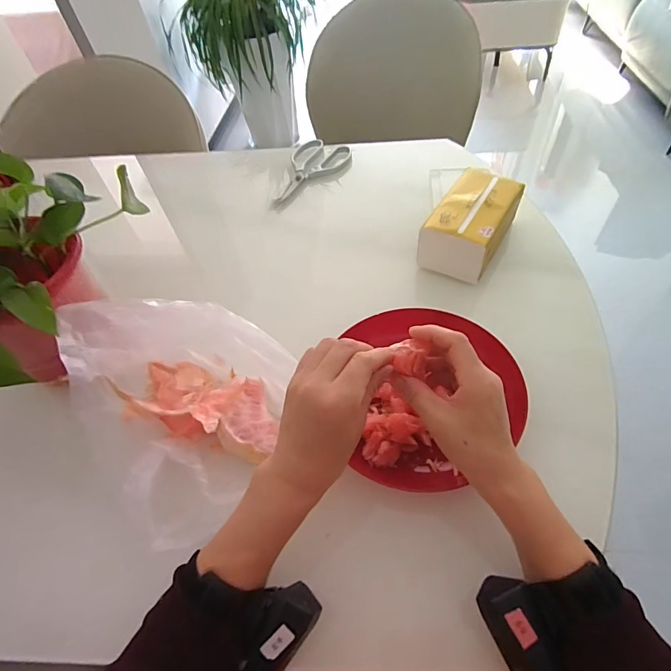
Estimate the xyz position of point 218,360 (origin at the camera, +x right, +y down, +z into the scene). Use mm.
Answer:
(-135, 31, 468)

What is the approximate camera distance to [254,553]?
0.276 m

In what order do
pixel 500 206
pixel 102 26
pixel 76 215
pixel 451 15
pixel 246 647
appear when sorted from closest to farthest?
pixel 246 647 → pixel 76 215 → pixel 500 206 → pixel 451 15 → pixel 102 26

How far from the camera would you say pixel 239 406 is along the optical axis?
1.350 ft

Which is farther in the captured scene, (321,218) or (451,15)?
(451,15)

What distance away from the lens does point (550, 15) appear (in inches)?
74.28

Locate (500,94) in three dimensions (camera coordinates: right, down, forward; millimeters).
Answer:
(969, -1398, 2314)

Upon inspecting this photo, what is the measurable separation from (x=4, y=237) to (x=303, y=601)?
44.7 centimetres

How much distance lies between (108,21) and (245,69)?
0.536 m

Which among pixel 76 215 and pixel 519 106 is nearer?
pixel 76 215

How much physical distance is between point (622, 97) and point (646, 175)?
0.442 m

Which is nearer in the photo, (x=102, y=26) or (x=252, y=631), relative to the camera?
(x=252, y=631)

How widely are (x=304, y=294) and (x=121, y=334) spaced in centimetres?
27.7

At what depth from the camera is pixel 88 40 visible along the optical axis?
1643mm

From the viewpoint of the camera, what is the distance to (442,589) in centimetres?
36.3

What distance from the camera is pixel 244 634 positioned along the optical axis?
0.922 feet

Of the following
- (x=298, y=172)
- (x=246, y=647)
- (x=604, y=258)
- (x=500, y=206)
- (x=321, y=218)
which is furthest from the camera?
(x=604, y=258)

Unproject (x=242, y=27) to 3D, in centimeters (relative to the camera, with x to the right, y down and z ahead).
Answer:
(-35.2, -118.2, 160.1)

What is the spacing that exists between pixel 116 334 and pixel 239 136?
6.343 ft

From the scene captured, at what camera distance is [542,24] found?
1952 mm

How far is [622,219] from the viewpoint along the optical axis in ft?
6.441

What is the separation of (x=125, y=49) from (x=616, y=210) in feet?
7.783

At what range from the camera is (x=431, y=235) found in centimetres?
49.3
